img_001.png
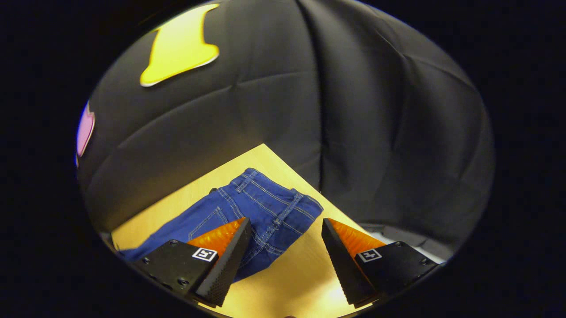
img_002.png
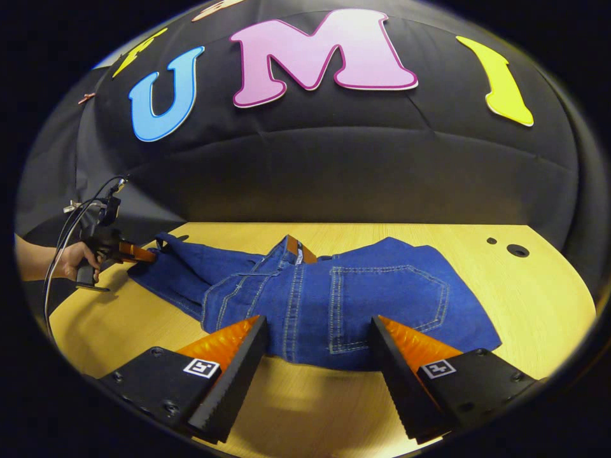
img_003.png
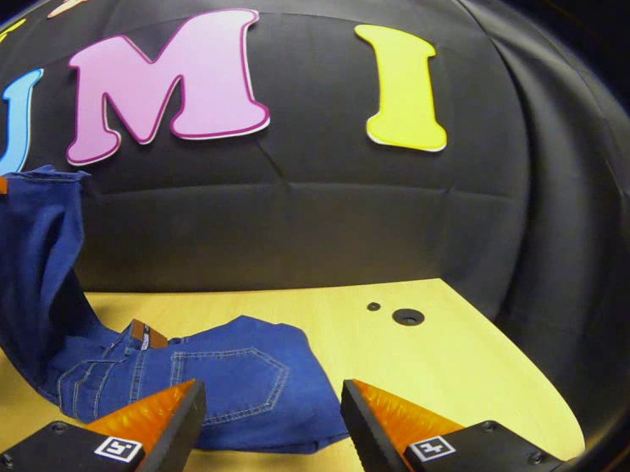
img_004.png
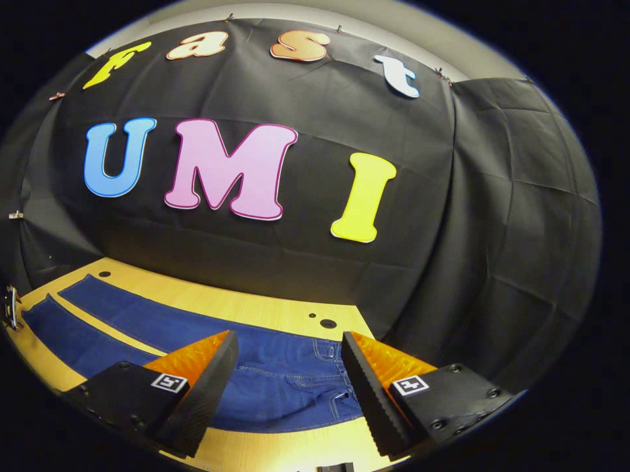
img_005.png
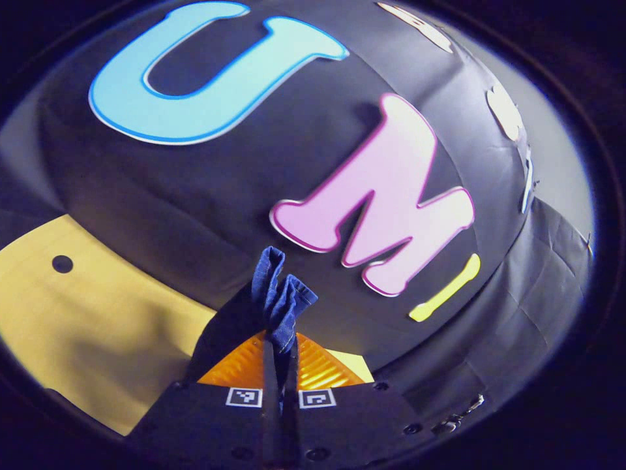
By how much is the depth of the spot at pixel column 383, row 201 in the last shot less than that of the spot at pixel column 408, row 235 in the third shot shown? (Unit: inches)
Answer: 7.9 inches.
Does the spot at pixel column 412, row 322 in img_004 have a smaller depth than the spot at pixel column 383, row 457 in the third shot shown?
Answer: Nope.
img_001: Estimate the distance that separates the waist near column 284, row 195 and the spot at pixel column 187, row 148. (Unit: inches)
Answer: 9.5 inches.
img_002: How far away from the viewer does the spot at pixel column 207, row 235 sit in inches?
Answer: 21.9 inches.
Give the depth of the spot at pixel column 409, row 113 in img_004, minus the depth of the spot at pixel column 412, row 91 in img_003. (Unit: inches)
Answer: 7.2 inches.
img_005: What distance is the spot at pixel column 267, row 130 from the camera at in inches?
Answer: 8.7 inches.
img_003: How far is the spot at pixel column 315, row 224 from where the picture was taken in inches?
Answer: 18.7 inches.
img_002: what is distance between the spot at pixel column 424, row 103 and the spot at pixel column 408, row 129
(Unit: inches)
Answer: 3.0 inches.
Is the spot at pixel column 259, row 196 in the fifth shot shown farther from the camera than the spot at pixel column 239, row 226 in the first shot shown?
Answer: Yep.
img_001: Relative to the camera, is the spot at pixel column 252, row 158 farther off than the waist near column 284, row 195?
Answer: Yep.
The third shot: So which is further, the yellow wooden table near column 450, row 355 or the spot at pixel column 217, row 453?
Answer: The yellow wooden table near column 450, row 355.
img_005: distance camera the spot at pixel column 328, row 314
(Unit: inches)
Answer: 17.0 inches.
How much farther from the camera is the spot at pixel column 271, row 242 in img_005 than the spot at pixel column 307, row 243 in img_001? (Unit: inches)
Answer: 5.2 inches.
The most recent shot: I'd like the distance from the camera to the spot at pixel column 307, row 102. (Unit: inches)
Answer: 8.3 inches.
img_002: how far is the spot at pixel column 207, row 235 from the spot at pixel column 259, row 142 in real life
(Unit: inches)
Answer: 13.3 inches.
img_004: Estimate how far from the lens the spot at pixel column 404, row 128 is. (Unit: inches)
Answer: 23.0 inches.
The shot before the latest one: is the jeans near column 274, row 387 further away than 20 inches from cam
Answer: Nope.
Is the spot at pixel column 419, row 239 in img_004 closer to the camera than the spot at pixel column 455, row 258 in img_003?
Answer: Nope.
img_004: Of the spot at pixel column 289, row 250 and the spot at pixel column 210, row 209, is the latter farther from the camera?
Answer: Nope.
